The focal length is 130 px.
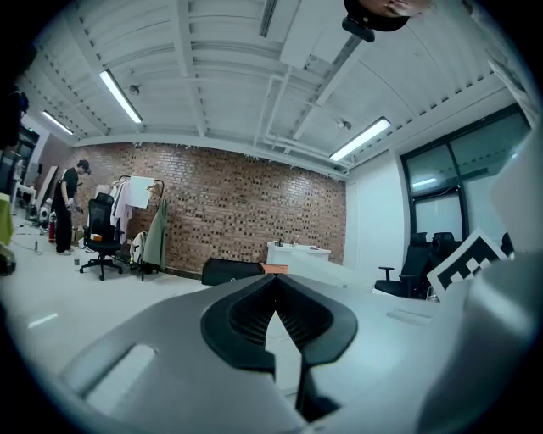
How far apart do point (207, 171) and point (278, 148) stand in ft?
4.936

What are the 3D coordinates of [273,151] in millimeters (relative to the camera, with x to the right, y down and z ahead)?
(1, -1277, 2425)

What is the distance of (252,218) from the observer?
2.250m

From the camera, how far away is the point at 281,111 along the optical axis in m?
1.727

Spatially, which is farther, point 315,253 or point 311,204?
point 311,204

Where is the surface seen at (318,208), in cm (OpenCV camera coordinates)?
(95.7, -13.7, 263.5)

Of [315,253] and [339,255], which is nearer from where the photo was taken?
[315,253]

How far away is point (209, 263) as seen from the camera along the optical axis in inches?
18.93

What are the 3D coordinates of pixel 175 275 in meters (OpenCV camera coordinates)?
(-1.689, 1.058, 1.759)

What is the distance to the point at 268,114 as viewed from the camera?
1.792 metres

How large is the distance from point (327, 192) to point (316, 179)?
412mm

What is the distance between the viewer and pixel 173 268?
1799mm

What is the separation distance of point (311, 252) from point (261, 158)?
1.975m

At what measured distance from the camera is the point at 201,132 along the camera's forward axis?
203.6 centimetres

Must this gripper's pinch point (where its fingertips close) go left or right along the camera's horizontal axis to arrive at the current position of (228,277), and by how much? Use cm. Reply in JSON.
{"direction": "left", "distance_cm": 17.9}

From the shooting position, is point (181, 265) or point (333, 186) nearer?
point (181, 265)

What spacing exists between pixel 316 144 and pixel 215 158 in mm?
2041

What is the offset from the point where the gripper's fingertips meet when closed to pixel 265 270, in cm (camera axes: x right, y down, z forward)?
(-3.9, 18.1, 39.5)

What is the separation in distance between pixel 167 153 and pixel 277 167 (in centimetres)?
223.1

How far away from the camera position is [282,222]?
93.82 inches

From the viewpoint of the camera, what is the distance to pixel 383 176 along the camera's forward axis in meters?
1.934

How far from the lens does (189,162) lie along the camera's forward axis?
81.19 inches

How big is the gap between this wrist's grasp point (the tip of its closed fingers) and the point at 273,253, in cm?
188.1

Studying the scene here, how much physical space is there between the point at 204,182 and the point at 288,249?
184.8 centimetres

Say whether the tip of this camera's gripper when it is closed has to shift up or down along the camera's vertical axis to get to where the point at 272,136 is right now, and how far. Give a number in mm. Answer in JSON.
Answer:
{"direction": "up", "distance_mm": 1399}
